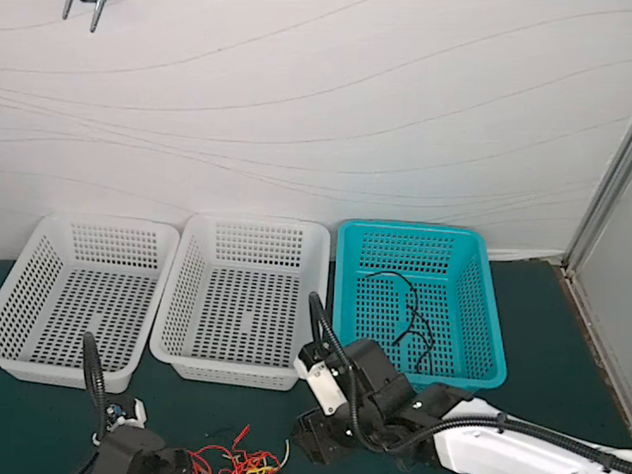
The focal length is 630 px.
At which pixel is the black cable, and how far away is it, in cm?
(417, 315), 115.9 cm
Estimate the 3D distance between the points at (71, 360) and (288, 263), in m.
0.442
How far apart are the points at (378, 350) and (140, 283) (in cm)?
63.1
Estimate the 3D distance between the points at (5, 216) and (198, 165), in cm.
38.5
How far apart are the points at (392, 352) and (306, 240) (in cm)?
26.5
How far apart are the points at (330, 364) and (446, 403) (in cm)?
13.7
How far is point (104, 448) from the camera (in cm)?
64.2
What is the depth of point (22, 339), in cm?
109.2
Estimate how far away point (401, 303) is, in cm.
117.9
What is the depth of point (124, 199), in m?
1.158
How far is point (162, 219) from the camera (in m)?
1.198
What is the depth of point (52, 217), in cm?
117.4
